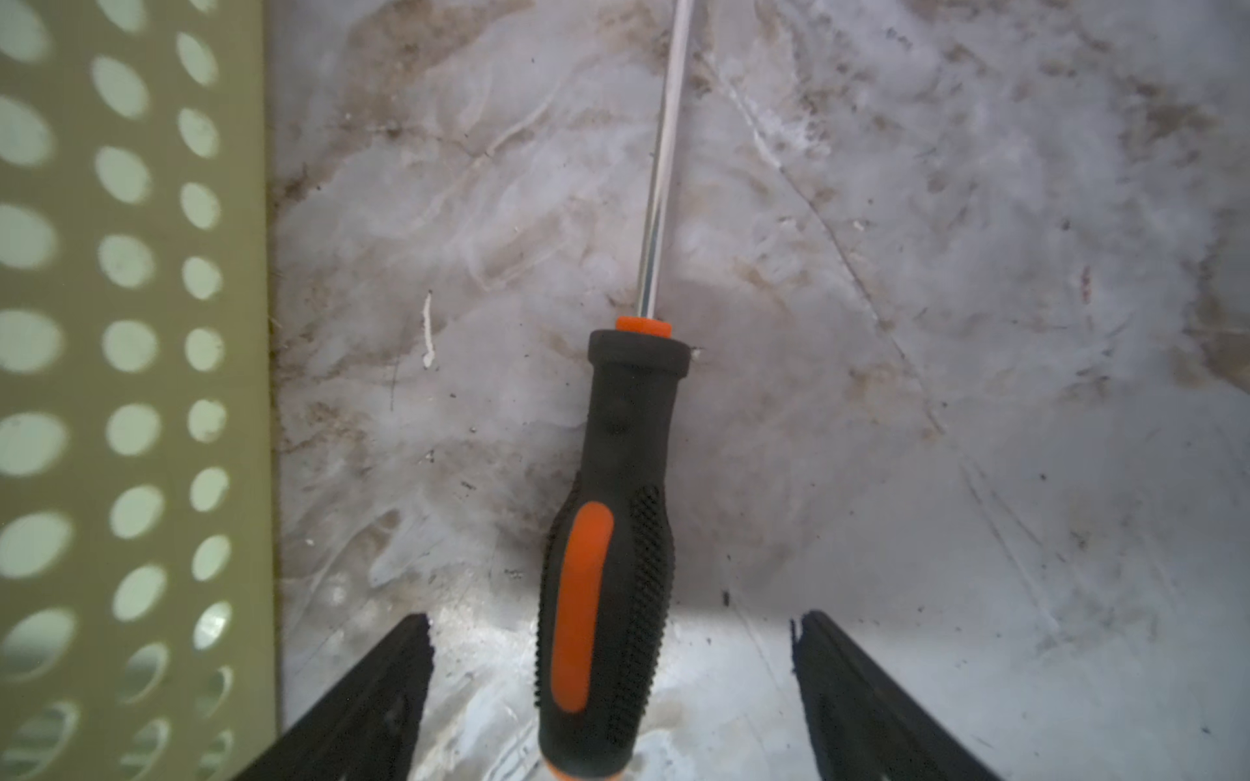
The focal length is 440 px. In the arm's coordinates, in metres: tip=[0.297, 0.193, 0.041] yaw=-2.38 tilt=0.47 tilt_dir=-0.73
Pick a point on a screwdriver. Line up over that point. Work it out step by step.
Screwdriver: pixel (605, 592)
Spot straight below the gripper: (619, 638)
Error right in the image: about -0.003 m
Error up in the image: about 0.010 m
Image right, in the arm's axes = (cos(yaw), sin(yaw)) = (cos(-2.38), sin(-2.38)) = (-0.724, -0.690)
Image up, in the arm's axes = (-sin(yaw), cos(yaw)) = (0.690, -0.724)
Move = error right * image right + error up * image up = -0.003 * (-0.724, -0.690) + 0.010 * (0.690, -0.724) = (0.009, -0.005) m
Target = tip + move = (0.297, 0.193) + (0.009, -0.005) = (0.306, 0.188) m
Distance to move = sqrt(0.009^2 + (-0.005)^2) = 0.010 m
Lined up to begin with (within 0.02 m)? 0.010 < 0.02, so yes
